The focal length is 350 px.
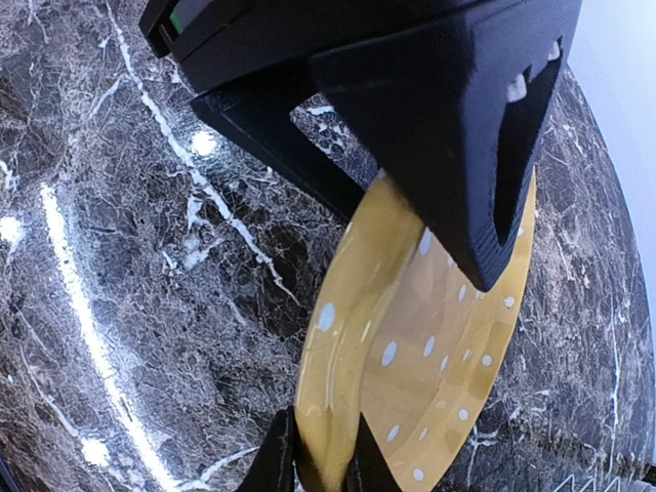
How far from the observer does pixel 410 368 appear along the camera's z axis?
0.133m

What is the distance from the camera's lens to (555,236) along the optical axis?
0.288 m

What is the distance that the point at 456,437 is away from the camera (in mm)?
175

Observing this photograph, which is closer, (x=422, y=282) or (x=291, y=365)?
(x=422, y=282)

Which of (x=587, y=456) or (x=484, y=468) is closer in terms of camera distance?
(x=484, y=468)

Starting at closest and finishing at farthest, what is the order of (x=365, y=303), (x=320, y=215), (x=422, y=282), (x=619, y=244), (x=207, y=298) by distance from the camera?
(x=365, y=303) < (x=422, y=282) < (x=207, y=298) < (x=320, y=215) < (x=619, y=244)

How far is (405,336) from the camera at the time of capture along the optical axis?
12.2cm

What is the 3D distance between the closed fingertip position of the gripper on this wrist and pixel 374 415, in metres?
0.037

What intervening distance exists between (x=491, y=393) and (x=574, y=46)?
1.558 ft

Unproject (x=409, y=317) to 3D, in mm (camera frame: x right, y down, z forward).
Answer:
(33, 25, 121)

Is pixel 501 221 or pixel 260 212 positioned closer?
pixel 501 221

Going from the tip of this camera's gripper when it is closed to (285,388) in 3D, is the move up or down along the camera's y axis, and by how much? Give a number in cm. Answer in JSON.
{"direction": "down", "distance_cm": 3.6}

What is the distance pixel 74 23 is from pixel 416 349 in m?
0.322

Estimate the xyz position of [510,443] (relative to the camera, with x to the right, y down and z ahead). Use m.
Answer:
(0.172, 0.175, 0.247)

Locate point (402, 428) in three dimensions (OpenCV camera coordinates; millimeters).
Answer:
(39, 84, 145)

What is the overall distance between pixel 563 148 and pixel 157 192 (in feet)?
1.293

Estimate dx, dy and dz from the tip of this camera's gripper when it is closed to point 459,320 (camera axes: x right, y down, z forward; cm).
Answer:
(6.8, -1.6, 6.5)

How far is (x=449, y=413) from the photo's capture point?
17.8 cm

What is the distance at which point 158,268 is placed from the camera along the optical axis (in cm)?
19.3

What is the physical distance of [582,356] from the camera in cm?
28.5

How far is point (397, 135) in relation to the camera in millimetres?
45

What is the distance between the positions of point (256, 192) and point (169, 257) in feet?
0.220

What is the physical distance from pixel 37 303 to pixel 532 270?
38.0 cm

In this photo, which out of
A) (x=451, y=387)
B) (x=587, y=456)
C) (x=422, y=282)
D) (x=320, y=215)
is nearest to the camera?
(x=422, y=282)

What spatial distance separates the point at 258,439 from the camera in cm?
19.5

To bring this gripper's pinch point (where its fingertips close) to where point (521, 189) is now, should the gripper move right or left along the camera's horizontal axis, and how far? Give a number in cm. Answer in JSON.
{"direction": "right", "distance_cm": 4.7}

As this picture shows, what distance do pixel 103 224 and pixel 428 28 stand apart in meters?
0.212
